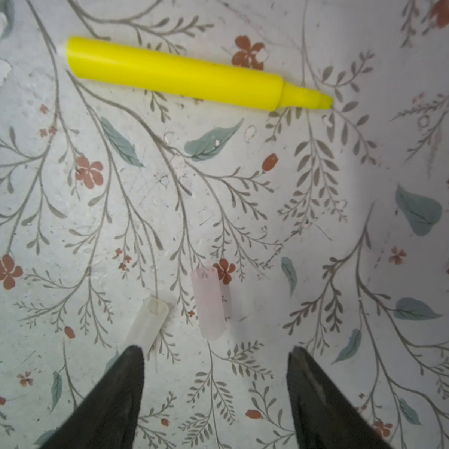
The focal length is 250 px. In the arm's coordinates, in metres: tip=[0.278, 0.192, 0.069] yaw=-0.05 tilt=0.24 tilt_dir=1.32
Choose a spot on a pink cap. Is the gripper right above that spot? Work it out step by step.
Pink cap: at (209, 303)
Where the gripper would land: (208, 290)
Gap right in the image ≈ 0.000 m
Gap up in the image ≈ -0.007 m
Image right, in the arm's axes = (cos(yaw), sin(yaw)) = (cos(-0.05), sin(-0.05)) = (0.999, -0.050)
Image up, in the arm's axes = (-sin(yaw), cos(yaw)) = (0.050, 0.999)
Move = gap right × image right + gap up × image up = 0.000 × (0.999, -0.050) + (-0.007) × (0.050, 0.999) = (0.000, -0.007) m
New position = tip + move = (0.278, 0.192) + (0.000, -0.007) = (0.278, 0.185) m
Distance to move = √(0.000² + (-0.007)²) = 0.007 m
Lined up (within 0.02 m)? 0.007 < 0.02, so yes
